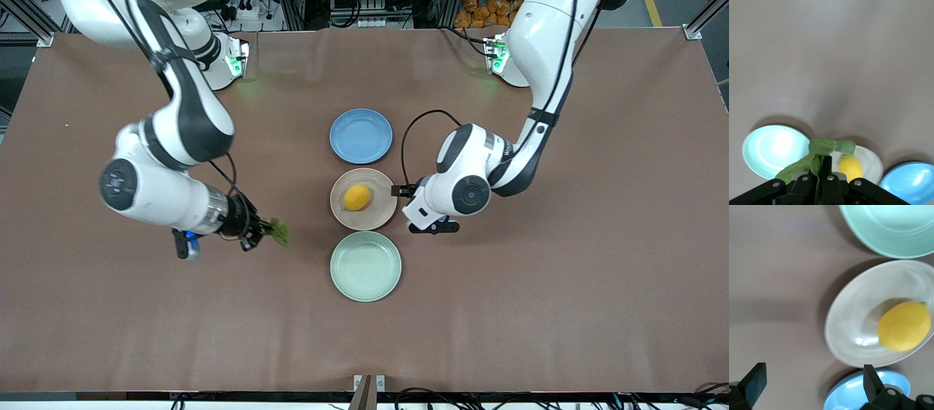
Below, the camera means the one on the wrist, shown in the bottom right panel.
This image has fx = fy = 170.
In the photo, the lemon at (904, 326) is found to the right of the gripper.
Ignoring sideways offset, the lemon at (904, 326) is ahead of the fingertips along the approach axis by 8.3 cm.
